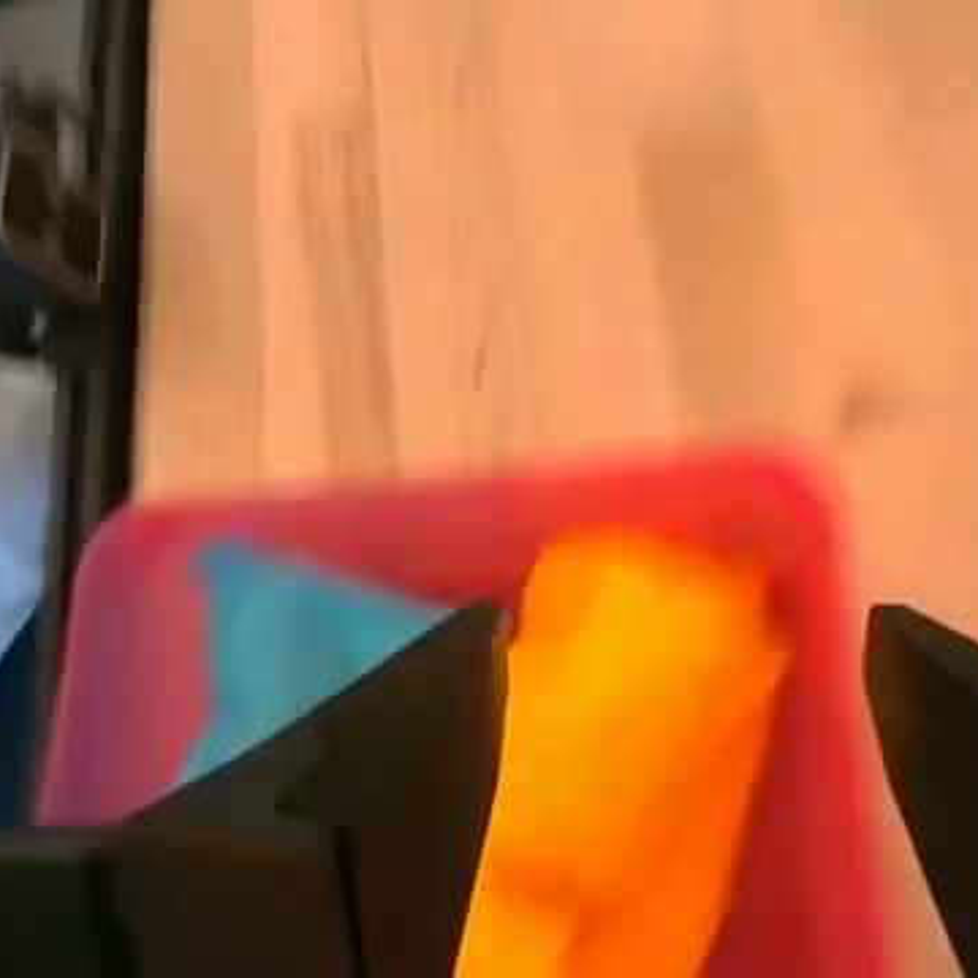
<question>is the teal towel @ (311,626) on the gripper's right side
(yes/no)</question>
<answer>no</answer>
<question>Alignment to the orange towel @ (650,650), two components please: lateral and vertical.</question>
<answer>left by 0.4 centimeters and down by 4.9 centimeters</answer>
